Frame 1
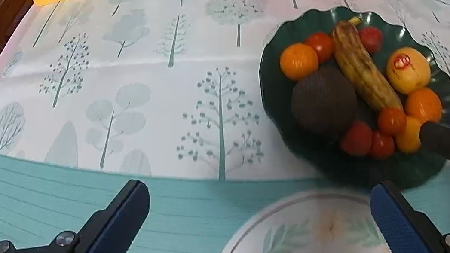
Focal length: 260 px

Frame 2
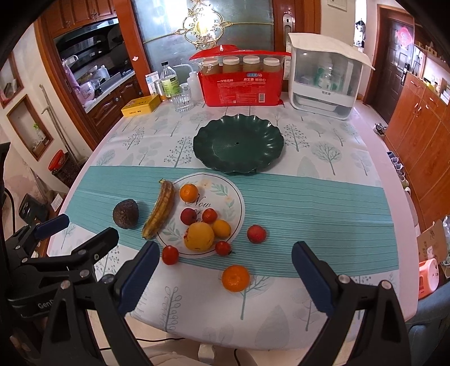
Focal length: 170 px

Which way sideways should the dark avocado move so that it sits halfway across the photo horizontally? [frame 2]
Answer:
Right.
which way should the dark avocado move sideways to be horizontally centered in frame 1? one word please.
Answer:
Left.
